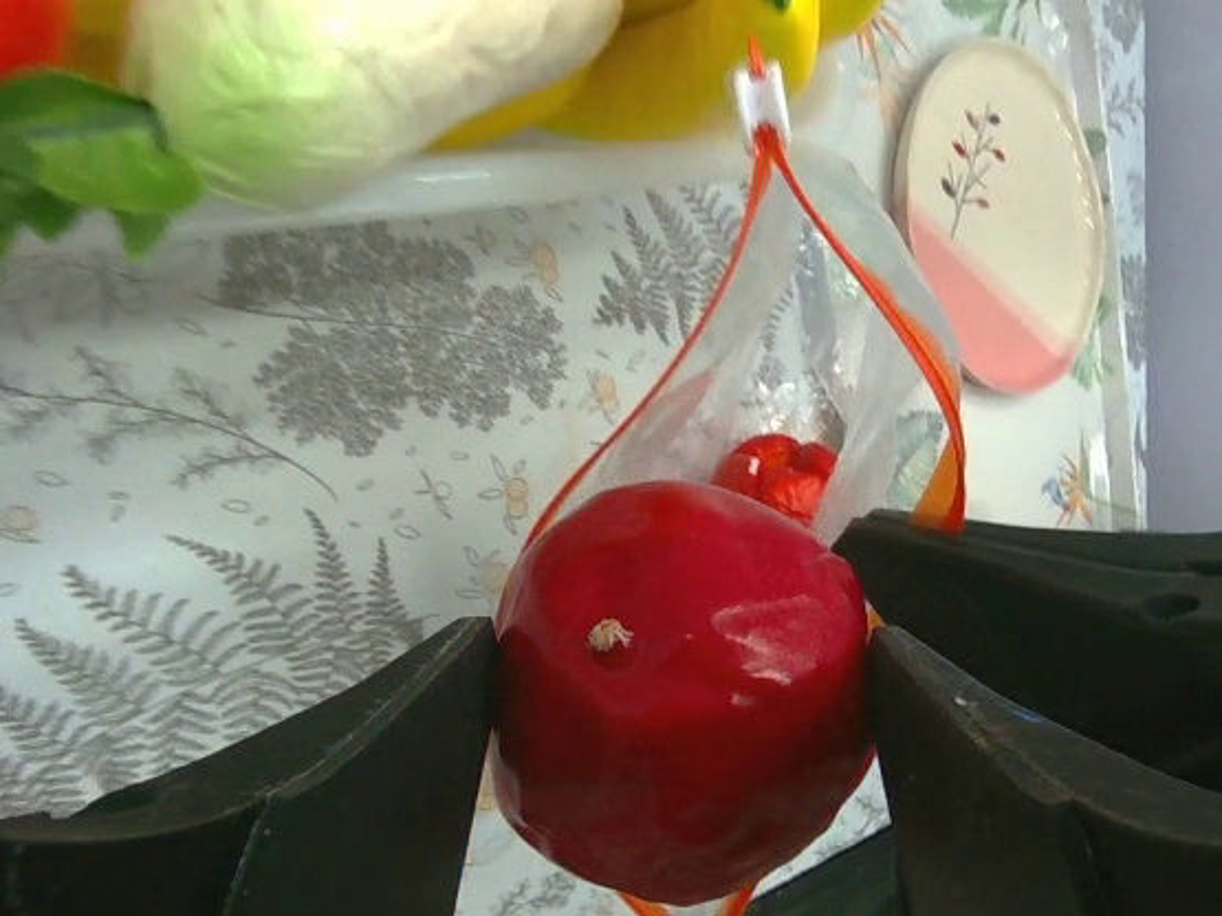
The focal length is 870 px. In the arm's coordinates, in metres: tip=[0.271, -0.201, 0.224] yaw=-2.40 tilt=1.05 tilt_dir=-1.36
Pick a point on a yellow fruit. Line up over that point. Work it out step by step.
Yellow fruit: pixel (657, 86)
Going straight down, the gripper lands at: (679, 640)
Error right in the picture: about 0.061 m (measured in the arm's xy plane; from this camera angle, the point appears left of the landing spot)
Error up in the picture: about 0.144 m
Picture right, in the arm's axes = (cos(yaw), sin(yaw)) = (cos(-2.40), sin(-2.40)) = (-0.737, -0.675)
Picture up, in the arm's axes = (-sin(yaw), cos(yaw)) = (0.675, -0.737)
Move = error right * picture right + error up * picture up = 0.061 * (-0.737, -0.675) + 0.144 * (0.675, -0.737) = (0.052, -0.147) m
Goal = tip + move = (0.271, -0.201) + (0.052, -0.147) = (0.323, -0.348) m
Distance to move = sqrt(0.052^2 + (-0.147)^2) = 0.156 m
Already lined up (within 0.02 m)? 0.156 >= 0.02, so no
